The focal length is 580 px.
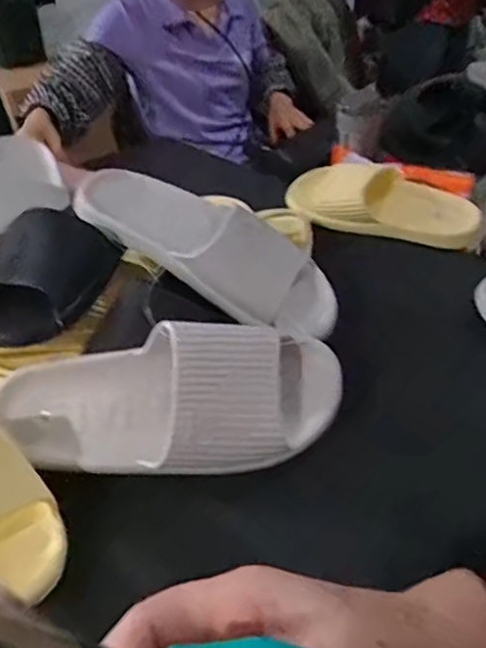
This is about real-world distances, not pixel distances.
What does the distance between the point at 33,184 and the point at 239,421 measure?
0.48 metres

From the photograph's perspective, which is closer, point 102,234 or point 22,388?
point 22,388

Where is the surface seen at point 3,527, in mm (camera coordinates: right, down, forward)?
(-152, 130, 373)

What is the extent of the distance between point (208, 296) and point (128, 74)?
3.184 ft

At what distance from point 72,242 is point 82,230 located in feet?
0.07

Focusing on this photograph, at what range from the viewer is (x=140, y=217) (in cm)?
56.9

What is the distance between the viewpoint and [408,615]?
0.22 metres

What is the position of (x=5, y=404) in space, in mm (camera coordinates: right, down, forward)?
(-191, 65, 473)

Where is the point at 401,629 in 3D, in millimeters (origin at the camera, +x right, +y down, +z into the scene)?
(58, 111, 207)

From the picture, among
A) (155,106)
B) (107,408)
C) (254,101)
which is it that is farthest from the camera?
(254,101)

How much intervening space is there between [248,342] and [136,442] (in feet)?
0.39

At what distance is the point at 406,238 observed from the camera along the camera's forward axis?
0.75 m

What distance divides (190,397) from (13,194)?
1.449 feet

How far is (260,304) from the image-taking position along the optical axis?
53.2 cm

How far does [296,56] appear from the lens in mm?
1722

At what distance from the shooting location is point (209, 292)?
545mm

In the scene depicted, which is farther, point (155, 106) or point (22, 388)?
point (155, 106)

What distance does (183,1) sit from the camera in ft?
4.23

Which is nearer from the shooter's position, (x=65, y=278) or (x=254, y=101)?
(x=65, y=278)

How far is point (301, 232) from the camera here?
0.71 metres

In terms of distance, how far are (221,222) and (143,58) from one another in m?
0.94

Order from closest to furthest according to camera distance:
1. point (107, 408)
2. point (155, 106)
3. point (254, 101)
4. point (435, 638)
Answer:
point (435, 638)
point (107, 408)
point (155, 106)
point (254, 101)

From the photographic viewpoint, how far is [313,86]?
1753 millimetres
